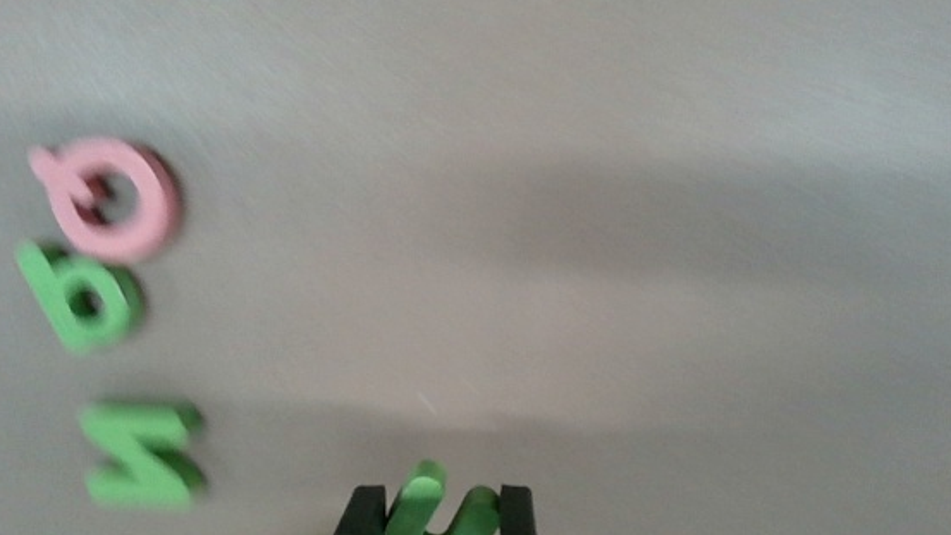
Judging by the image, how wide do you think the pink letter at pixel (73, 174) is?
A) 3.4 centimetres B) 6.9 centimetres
A

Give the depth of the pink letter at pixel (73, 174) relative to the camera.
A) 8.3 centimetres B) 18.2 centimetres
B

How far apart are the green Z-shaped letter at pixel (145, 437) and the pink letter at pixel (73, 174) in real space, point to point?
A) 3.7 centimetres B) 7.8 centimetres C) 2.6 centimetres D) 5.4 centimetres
B

